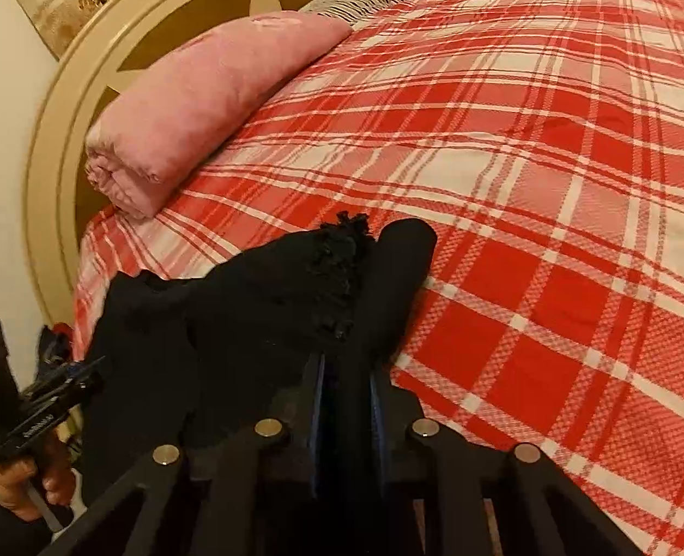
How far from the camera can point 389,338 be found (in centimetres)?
13.5

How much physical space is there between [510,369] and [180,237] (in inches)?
14.58

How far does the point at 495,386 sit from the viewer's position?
0.118 meters

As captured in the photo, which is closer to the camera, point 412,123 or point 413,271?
point 413,271

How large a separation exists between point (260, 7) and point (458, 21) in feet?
2.657

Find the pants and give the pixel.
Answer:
[256, 314]

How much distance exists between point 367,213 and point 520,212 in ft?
0.324

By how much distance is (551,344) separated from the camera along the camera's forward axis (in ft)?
0.377

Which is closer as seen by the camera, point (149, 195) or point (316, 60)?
point (149, 195)

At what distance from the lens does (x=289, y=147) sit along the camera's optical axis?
13.98 inches

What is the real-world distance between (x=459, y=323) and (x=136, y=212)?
56.4cm

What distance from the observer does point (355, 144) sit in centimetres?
28.2

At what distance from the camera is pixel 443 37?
1.179 feet

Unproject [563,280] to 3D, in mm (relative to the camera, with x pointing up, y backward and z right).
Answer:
(-1, -126, 99)

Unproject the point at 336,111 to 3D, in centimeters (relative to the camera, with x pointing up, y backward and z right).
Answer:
(19.2, -35.3, -0.6)

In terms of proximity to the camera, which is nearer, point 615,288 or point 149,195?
point 615,288

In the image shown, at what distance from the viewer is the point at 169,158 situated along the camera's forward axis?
1.389 ft

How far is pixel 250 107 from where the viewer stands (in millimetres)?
516
